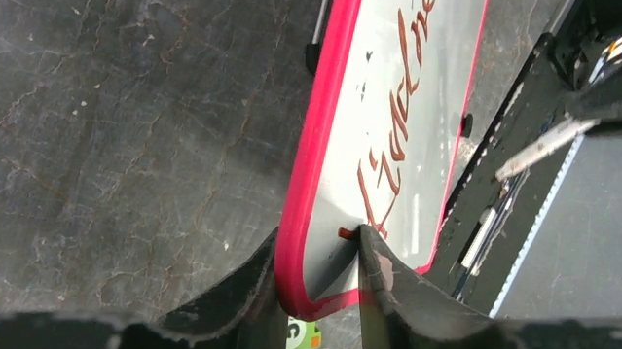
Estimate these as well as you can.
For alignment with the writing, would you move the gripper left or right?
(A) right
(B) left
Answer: A
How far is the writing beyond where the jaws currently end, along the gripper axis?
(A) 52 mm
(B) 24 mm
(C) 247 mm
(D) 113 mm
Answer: B
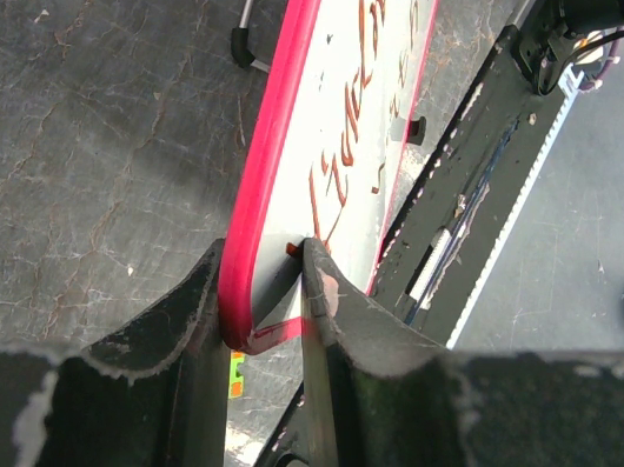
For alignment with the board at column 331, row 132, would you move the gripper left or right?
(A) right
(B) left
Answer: A
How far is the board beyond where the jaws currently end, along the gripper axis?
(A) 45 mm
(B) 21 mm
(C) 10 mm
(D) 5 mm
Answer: B
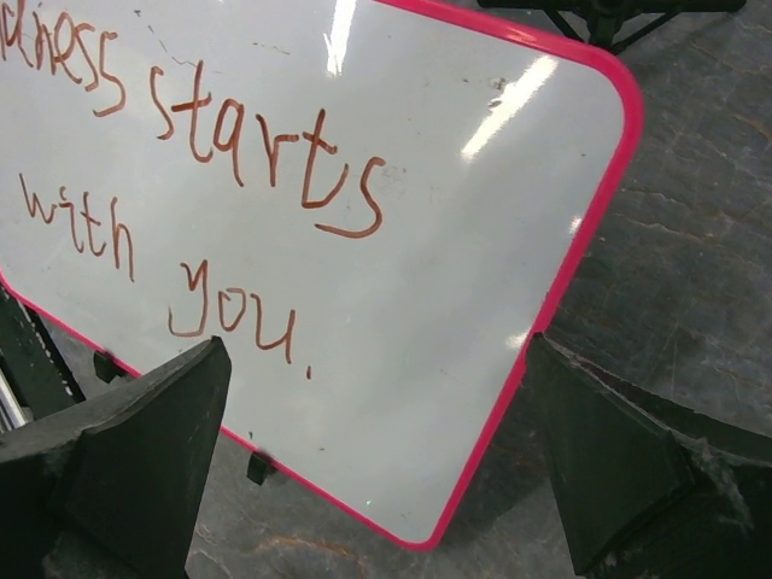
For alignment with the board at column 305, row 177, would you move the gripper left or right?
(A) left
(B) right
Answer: A
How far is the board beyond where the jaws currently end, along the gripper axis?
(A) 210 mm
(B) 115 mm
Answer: B
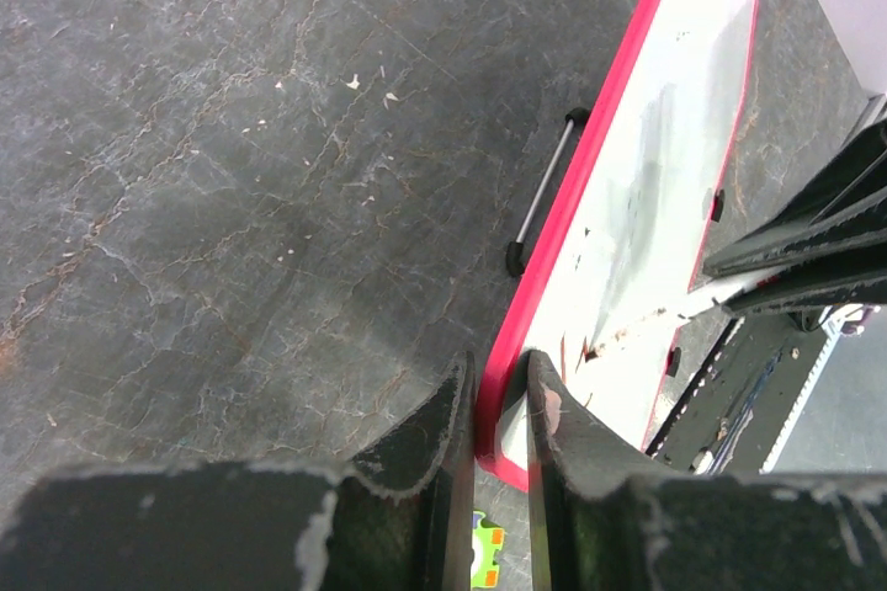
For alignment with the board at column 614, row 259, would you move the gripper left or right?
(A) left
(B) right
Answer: B
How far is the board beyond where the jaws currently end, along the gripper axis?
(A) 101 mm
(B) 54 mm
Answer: B
